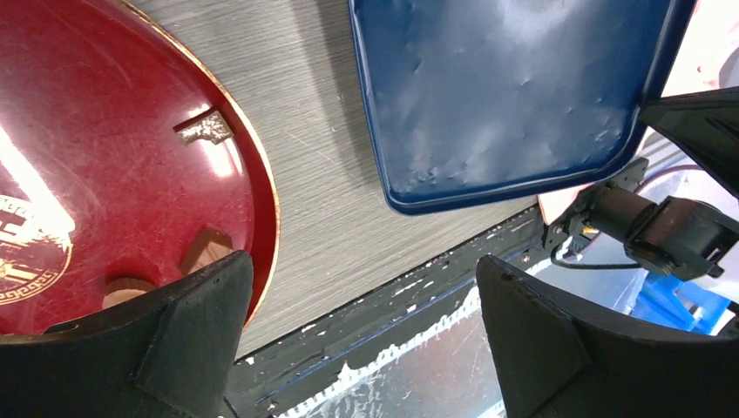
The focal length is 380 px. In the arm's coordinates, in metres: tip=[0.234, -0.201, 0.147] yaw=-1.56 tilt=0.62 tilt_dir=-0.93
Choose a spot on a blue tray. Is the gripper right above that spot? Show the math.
Blue tray: pixel (509, 83)
Spot straight below the gripper: (263, 151)
Gap right in the image ≈ 0.140 m
Gap up in the image ≈ 0.042 m
Image right, in the arm's axes = (cos(yaw), sin(yaw)) = (cos(-1.56), sin(-1.56)) = (0.011, -1.000)
Image up, in the arm's axes = (-sin(yaw), cos(yaw)) = (1.000, 0.011)
Move = gap right × image right + gap up × image up = 0.140 × (0.011, -1.000) + 0.042 × (1.000, 0.011) = (0.044, -0.140) m
Goal = tip + move = (0.234, -0.201) + (0.044, -0.140) = (0.278, -0.341) m
Distance to move = √(0.044² + (-0.140)²) = 0.147 m
Lined up (within 0.02 m)? 0.147 ≥ 0.02, so no
